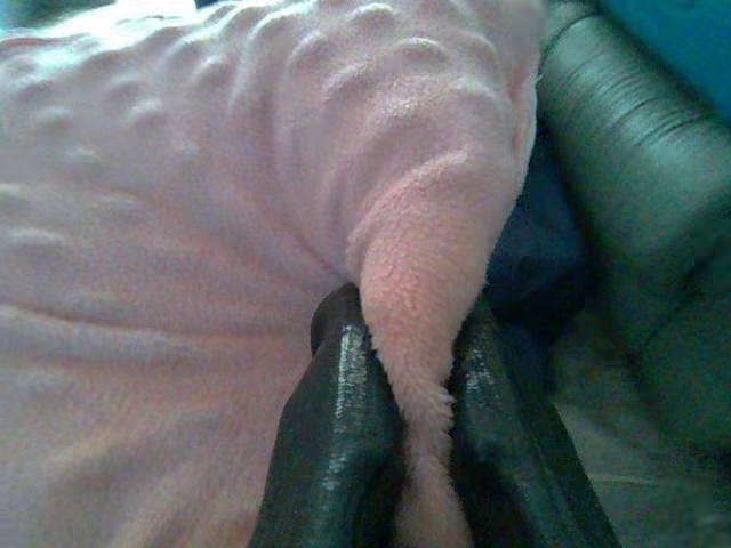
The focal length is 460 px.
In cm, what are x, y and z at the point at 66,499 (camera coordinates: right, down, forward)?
(-5.2, 4.0, 8.1)

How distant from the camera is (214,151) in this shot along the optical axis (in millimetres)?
118

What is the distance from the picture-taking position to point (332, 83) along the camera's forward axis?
10.0 cm

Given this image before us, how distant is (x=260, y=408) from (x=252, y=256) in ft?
0.118

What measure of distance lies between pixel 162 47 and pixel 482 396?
0.129 metres

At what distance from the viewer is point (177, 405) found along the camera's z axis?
0.297ft

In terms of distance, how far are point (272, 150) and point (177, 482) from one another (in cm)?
7.3

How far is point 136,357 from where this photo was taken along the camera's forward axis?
97 mm

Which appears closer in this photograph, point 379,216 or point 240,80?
point 379,216

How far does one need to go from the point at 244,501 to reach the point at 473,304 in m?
0.051

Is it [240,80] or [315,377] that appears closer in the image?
[315,377]

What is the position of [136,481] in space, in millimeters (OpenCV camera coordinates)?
(-40, 37, 82)

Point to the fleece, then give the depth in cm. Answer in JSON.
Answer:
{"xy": [173, 228], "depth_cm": 11.3}

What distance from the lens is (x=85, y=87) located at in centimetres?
13.1

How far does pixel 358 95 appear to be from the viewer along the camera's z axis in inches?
3.78

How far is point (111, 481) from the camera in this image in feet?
0.269

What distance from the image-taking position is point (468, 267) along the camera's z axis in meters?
0.068
